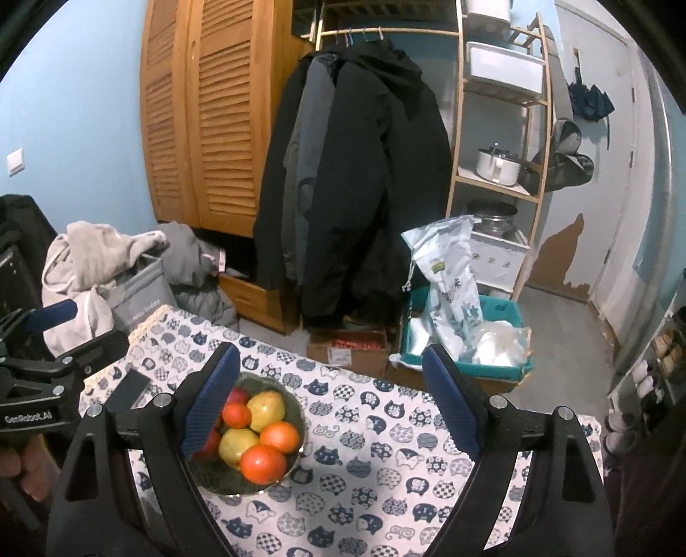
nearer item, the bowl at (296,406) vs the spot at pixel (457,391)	spot at pixel (457,391)
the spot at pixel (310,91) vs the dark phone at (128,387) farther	spot at pixel (310,91)
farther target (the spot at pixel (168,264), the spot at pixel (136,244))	spot at pixel (168,264)
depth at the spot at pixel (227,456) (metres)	0.309
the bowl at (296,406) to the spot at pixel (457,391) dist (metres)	0.377
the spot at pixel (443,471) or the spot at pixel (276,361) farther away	spot at pixel (276,361)
